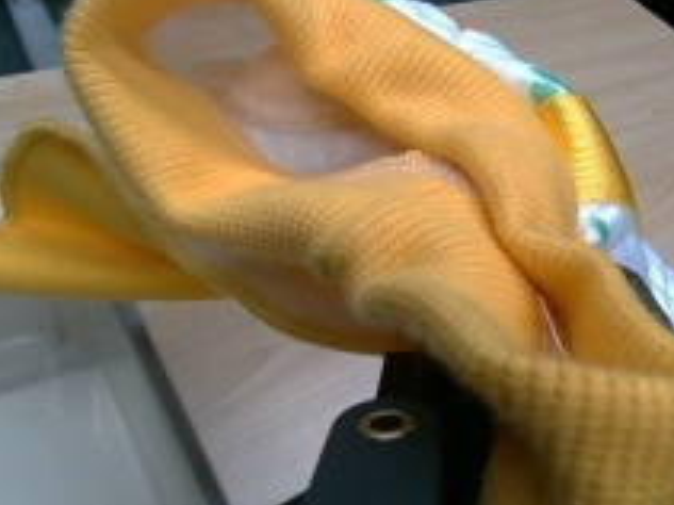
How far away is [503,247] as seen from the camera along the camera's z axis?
3.23 inches

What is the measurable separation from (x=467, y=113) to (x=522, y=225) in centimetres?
1.8

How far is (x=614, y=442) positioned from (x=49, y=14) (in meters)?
1.812

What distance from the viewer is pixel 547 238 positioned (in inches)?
3.12

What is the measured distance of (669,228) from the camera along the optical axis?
1.315ft

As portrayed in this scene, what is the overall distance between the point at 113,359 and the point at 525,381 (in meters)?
0.265

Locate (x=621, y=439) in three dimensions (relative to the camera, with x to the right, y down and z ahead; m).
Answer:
(0.025, 0.017, 0.058)

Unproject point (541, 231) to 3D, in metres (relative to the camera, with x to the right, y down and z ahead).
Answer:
(0.025, -0.003, 0.081)

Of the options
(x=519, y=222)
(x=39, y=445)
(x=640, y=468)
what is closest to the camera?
(x=640, y=468)

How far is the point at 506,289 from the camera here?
7.7 cm

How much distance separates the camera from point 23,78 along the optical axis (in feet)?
1.417

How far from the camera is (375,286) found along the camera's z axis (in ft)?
0.259

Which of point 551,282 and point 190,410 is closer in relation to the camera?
point 551,282

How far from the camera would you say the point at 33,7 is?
1554 mm

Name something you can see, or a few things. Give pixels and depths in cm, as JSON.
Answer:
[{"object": "garment", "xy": [423, 212], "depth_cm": 8.1}]

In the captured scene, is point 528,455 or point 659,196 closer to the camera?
point 528,455

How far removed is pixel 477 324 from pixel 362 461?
0.059ft

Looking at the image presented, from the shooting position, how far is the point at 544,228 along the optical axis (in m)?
0.082
